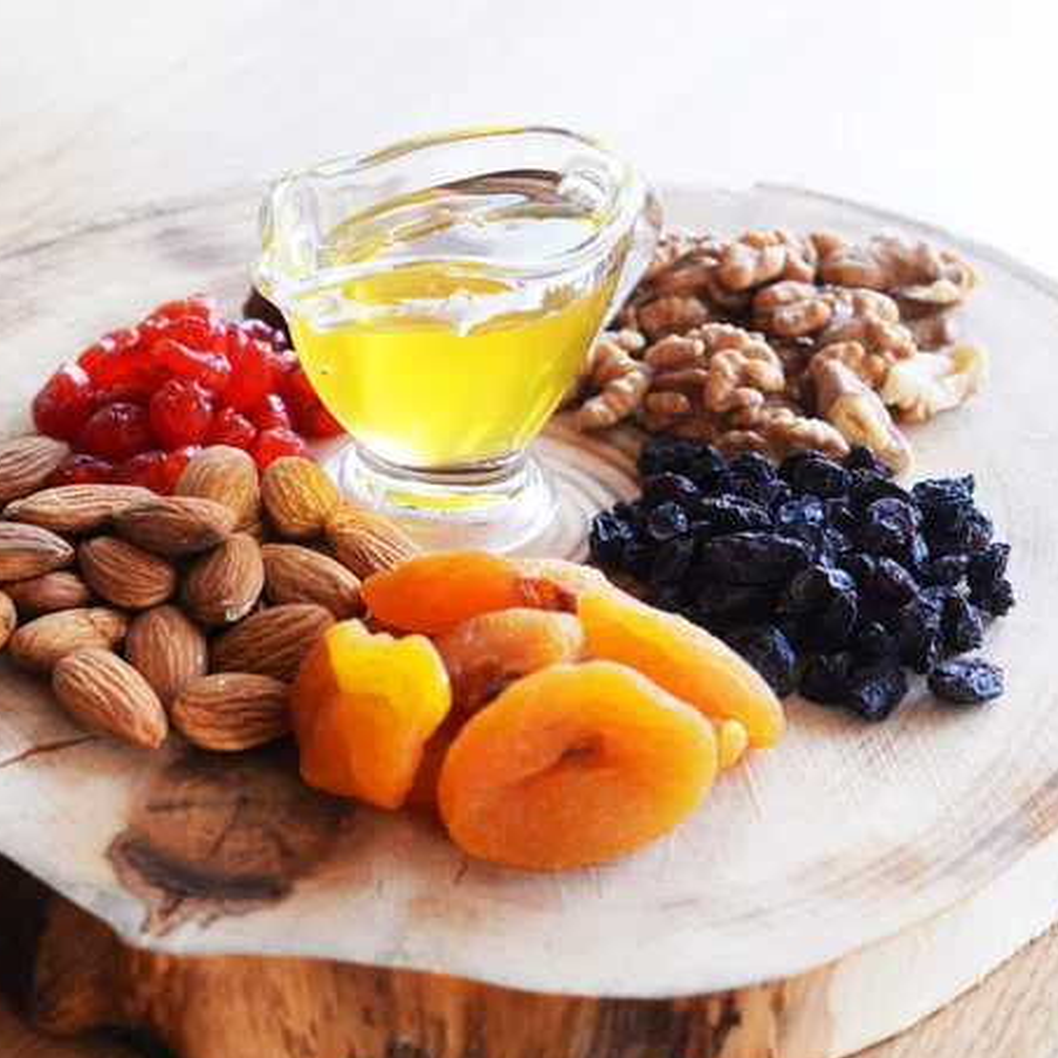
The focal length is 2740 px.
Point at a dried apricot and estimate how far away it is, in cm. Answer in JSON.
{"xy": [574, 768], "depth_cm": 47.9}
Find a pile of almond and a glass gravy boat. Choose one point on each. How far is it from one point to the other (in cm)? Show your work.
Pile of almond: at (153, 586), depth ≈ 52.8 cm
Glass gravy boat: at (452, 310), depth ≈ 56.0 cm
Difference across the image ≈ 8.0 cm
Depth difference = 56.0 - 52.8 = 3.2 cm
Straight-line distance = √(difference across the image² + depth difference²) = √(8.0² + 3.2²) = 8.6 cm
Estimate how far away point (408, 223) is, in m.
0.619
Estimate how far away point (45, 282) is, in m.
0.664
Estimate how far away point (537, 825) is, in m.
0.477
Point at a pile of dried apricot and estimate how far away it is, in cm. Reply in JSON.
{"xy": [525, 710], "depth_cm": 47.6}
